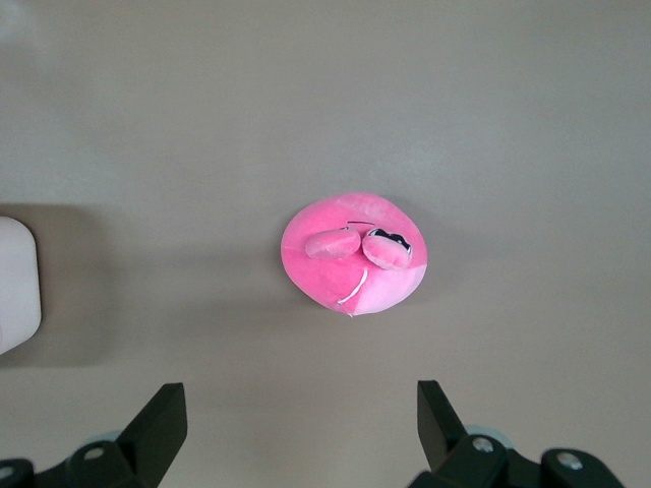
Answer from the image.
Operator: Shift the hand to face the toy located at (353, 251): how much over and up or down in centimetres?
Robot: right by 4.0 cm, up by 2.3 cm
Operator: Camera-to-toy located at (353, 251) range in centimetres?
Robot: 42.2 cm
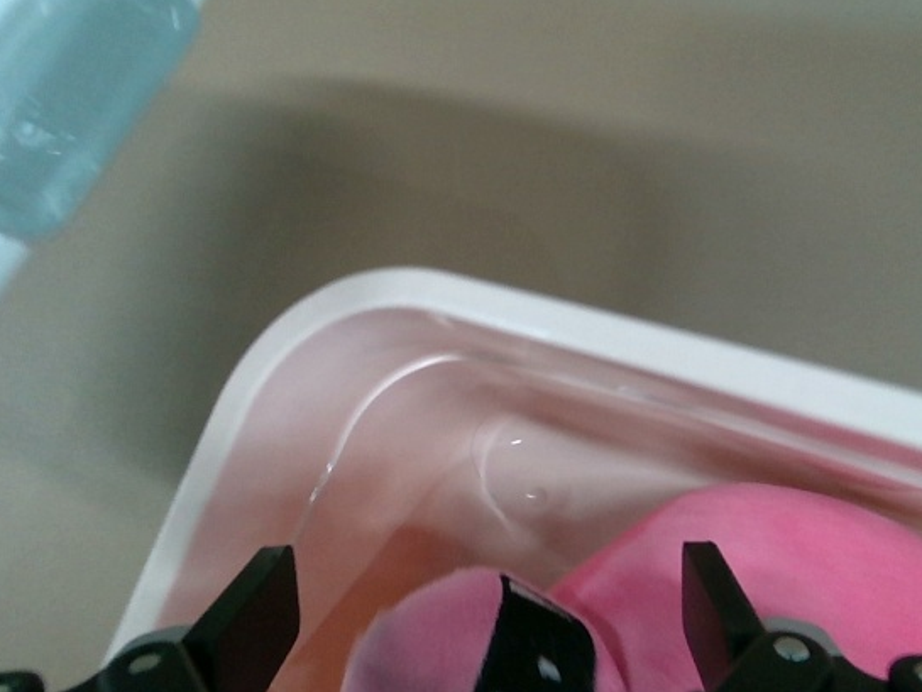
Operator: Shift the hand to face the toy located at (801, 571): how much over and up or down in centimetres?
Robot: right by 8.7 cm, down by 1.5 cm
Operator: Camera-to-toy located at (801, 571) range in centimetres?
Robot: 18.5 cm
